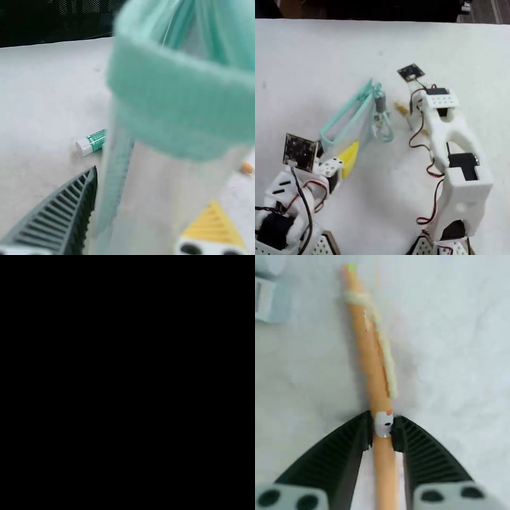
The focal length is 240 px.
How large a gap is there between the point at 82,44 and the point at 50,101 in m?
0.17

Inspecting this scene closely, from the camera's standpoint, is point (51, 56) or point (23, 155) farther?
point (51, 56)

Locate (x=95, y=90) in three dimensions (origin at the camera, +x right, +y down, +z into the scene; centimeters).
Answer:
(-4.9, -5.7, 36.8)

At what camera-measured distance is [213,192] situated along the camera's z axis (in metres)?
0.25

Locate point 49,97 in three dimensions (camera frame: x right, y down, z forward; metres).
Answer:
(-0.115, -0.044, 0.347)

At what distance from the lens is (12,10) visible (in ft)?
1.69

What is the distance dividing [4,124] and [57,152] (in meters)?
0.09

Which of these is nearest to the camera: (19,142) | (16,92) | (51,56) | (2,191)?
(2,191)

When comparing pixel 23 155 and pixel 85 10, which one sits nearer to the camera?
pixel 23 155

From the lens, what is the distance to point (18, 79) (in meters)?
0.37

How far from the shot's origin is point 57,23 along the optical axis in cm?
56.3

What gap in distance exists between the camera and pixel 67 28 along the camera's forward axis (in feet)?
1.90

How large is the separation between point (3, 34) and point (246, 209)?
2.026ft

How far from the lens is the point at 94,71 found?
0.40m

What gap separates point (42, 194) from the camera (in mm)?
244

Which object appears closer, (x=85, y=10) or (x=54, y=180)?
(x=54, y=180)

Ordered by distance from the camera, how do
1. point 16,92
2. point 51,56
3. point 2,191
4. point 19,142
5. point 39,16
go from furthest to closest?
point 39,16 > point 51,56 > point 16,92 > point 19,142 > point 2,191

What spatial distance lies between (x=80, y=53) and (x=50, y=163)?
24.1 centimetres

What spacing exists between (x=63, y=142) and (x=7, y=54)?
22.6 cm

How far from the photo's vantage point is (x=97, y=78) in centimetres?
38.9

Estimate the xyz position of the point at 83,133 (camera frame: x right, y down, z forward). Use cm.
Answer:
(-5.7, 0.8, 30.7)

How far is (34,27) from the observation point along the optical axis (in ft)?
1.84

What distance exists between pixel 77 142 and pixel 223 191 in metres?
0.17
